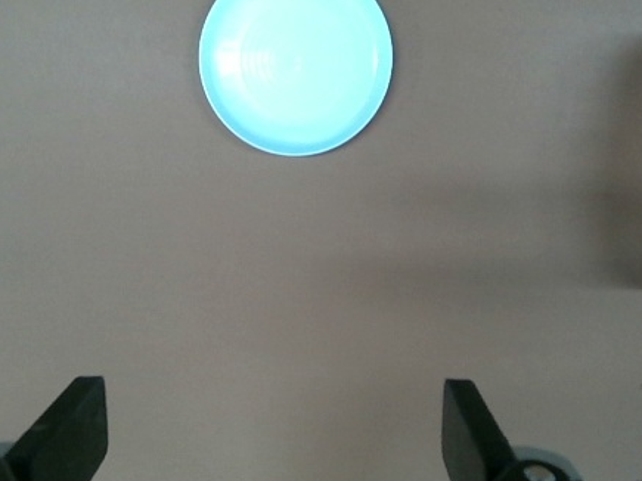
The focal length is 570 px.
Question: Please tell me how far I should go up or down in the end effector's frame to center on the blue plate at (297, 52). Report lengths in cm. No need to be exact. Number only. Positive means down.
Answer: -17

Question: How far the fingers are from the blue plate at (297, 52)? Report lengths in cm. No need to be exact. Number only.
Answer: 44

